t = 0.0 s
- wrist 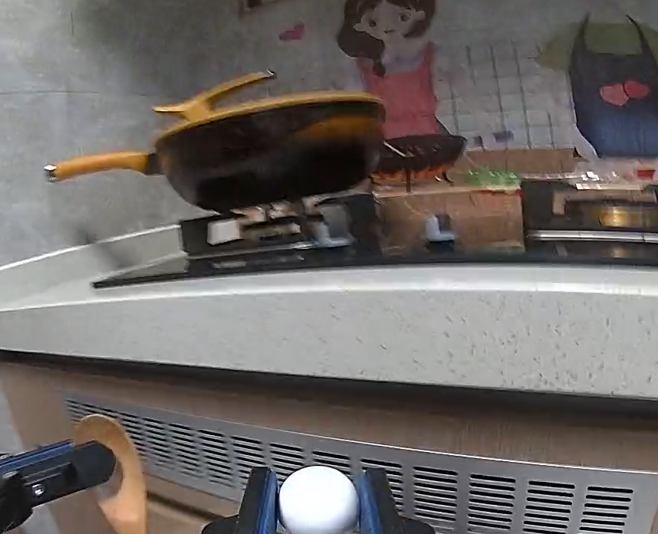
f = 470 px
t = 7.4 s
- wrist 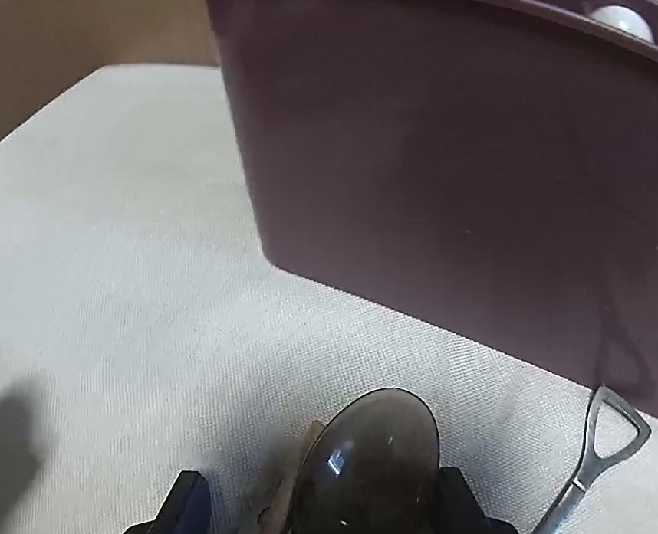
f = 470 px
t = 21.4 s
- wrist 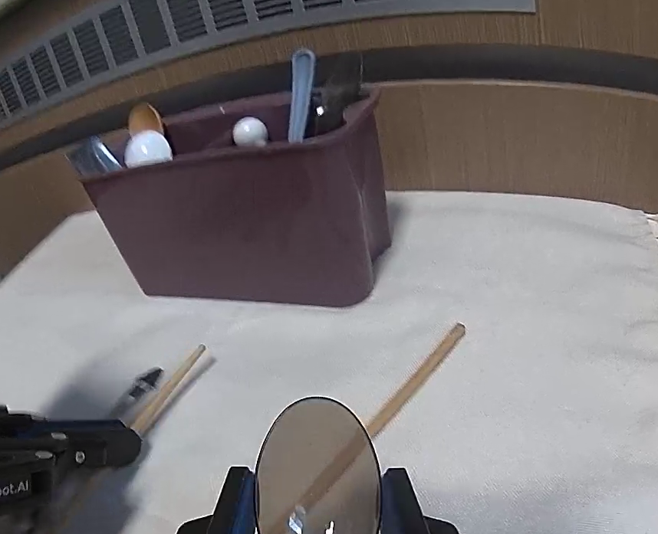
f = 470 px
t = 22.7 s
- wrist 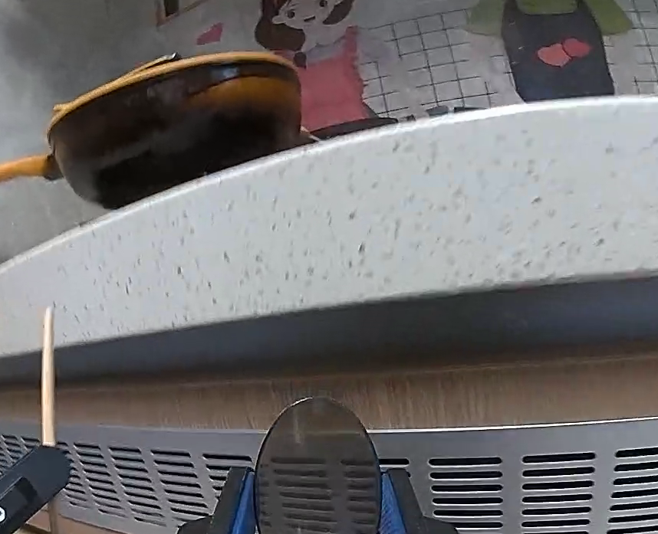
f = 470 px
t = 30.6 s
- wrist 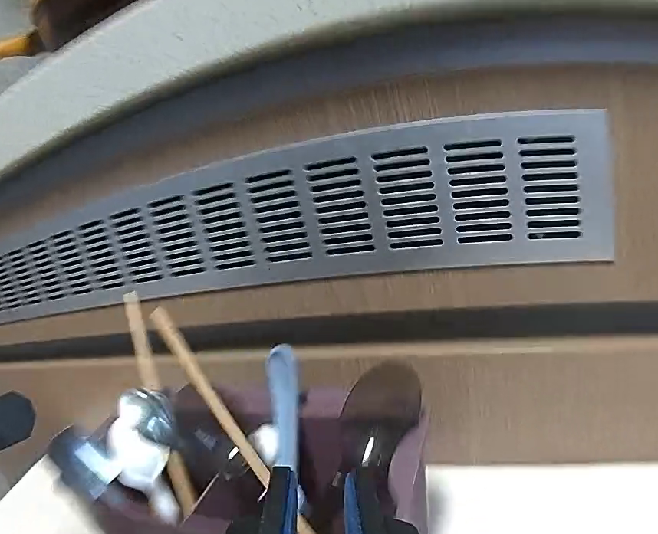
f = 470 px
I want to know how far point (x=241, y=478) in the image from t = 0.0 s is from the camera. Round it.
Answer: About 35 cm.
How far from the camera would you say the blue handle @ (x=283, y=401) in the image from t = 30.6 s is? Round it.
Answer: About 22 cm.
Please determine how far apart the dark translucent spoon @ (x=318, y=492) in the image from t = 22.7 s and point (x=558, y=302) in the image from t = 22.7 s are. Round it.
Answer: About 10 cm.
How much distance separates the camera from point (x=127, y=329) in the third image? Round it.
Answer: About 30 cm.
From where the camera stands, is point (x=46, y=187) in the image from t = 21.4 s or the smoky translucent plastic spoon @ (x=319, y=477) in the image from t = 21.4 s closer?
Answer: The smoky translucent plastic spoon @ (x=319, y=477) in the image from t = 21.4 s.
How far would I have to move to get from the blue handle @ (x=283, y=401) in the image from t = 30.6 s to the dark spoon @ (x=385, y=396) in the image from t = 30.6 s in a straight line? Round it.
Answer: About 5 cm.
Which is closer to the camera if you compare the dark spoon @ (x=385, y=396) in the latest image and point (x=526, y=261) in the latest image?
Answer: The dark spoon @ (x=385, y=396) in the latest image.
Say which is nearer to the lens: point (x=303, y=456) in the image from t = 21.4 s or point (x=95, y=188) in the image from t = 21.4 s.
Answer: Point (x=303, y=456) in the image from t = 21.4 s.
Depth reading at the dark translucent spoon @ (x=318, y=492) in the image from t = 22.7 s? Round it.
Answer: About 11 cm.
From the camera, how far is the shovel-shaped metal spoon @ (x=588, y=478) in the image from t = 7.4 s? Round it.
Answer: About 11 cm.
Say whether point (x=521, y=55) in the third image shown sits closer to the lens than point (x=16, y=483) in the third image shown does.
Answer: No.
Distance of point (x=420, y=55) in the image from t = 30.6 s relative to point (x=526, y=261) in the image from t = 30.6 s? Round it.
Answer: About 12 cm.
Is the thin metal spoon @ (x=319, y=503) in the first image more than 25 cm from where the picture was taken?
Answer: No.
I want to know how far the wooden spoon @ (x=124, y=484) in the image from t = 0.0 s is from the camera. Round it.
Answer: About 20 cm.
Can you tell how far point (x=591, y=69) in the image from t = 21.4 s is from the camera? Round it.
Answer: About 28 cm.
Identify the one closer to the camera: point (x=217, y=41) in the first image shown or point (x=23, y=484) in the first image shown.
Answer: Point (x=23, y=484) in the first image shown.
